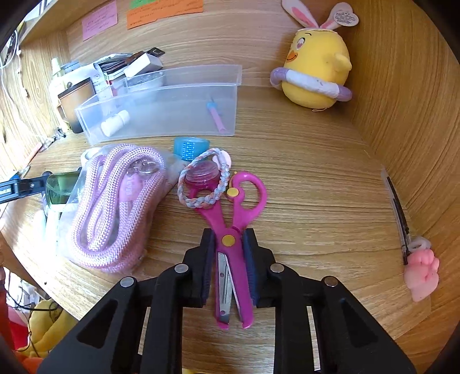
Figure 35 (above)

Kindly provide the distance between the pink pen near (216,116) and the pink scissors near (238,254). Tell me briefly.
roughly 16.4 cm
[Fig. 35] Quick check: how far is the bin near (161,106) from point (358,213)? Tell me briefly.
Approximately 25.5 cm.
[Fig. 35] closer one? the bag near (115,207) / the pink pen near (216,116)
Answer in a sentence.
The bag sits closer.
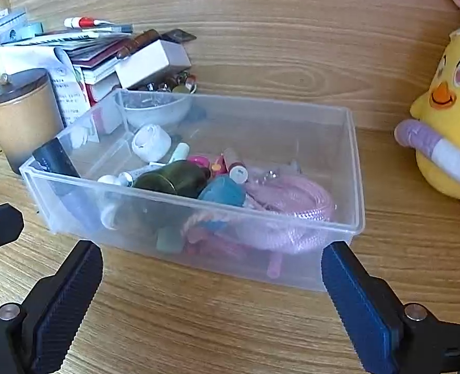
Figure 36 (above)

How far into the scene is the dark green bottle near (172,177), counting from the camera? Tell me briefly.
Around 22.3 cm.
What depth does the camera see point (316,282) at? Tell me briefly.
21.6 cm from the camera.
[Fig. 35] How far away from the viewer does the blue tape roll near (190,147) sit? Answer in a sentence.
The blue tape roll near (190,147) sits about 17.0 cm away.
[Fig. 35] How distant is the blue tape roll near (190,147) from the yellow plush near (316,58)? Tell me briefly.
Somewhere around 25.3 cm.
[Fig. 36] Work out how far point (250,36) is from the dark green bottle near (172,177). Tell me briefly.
About 24.4 cm.
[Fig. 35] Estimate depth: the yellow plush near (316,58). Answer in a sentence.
I'd say 20.0 cm.
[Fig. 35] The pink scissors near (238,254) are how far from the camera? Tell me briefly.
Depth: 10.8 cm.
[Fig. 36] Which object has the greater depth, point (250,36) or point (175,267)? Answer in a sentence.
It would be point (250,36).
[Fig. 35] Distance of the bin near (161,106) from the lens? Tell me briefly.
Roughly 19.5 cm from the viewpoint.
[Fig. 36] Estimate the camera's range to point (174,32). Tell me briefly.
About 35.2 cm.
